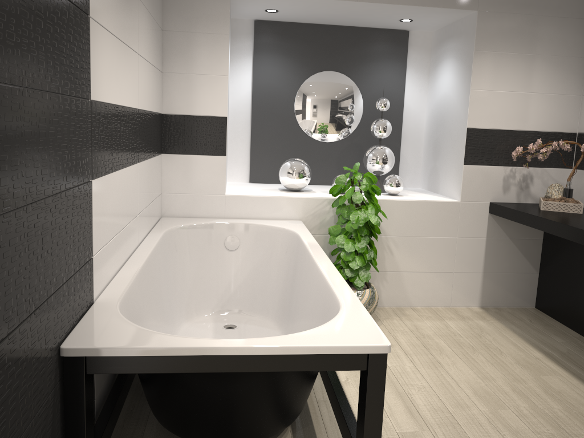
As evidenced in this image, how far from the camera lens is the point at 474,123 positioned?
379cm

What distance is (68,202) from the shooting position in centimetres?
154

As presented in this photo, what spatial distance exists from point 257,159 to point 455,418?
8.90 feet

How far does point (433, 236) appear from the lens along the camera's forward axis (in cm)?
388

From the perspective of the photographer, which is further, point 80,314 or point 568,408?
point 568,408

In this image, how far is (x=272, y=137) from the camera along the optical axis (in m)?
4.45

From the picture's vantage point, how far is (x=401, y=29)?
14.6 ft

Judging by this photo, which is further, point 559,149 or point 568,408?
point 559,149

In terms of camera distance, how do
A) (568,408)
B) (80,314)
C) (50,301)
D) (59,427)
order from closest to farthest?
(50,301) < (59,427) < (80,314) < (568,408)

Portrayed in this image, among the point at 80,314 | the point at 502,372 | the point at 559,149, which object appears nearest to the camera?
the point at 80,314

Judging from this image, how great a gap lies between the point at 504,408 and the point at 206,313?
1.92 m

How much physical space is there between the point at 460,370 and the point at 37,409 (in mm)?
2327

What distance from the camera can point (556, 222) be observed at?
3.09m

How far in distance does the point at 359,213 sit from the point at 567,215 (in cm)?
138

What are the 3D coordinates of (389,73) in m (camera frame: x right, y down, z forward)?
(0.86, -1.14, 4.48)

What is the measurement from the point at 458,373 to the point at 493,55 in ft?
7.53

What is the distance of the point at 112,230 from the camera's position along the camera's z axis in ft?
7.00

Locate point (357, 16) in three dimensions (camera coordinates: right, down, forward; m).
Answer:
(0.52, -1.48, 4.03)

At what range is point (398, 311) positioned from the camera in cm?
384

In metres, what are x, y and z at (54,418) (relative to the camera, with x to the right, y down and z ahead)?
(-0.69, 0.63, 1.47)

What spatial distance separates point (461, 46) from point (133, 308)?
315 centimetres

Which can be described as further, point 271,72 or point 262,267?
point 271,72

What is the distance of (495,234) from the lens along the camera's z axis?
3.94m
